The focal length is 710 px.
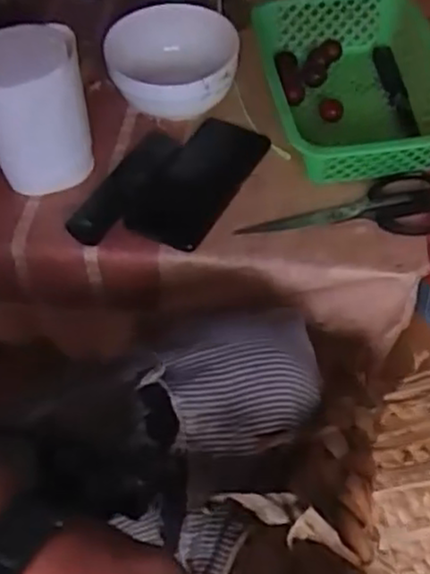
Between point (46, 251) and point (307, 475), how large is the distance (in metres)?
0.337

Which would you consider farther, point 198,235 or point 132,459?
point 198,235

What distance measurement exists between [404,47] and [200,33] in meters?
0.235

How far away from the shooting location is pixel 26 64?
1.985 feet

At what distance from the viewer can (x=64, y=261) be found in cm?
66.3

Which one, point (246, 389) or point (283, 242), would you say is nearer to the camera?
point (246, 389)

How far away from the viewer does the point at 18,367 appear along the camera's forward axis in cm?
83.2

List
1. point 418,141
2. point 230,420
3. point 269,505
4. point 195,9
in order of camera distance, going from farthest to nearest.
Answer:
point 195,9
point 418,141
point 230,420
point 269,505

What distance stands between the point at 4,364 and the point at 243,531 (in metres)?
0.444

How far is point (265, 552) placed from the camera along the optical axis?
1.572 ft

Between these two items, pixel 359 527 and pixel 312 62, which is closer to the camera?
pixel 359 527

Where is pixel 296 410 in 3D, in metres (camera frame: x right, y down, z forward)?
(0.059, 0.089, 0.506)

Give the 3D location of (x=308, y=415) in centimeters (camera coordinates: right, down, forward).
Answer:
(6.8, 9.3, 50.7)

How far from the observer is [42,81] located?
23.47 inches

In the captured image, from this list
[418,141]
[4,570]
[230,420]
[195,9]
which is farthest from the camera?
[195,9]

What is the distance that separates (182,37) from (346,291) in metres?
0.329

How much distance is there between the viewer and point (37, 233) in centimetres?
66.7

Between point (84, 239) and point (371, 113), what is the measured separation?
1.140 ft

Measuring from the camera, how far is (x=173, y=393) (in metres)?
0.472

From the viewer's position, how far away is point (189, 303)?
698 mm

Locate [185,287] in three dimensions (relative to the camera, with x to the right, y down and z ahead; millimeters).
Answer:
(-28, 1, 679)

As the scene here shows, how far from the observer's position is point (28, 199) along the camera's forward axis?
68.9 cm

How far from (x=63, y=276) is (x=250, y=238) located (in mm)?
183
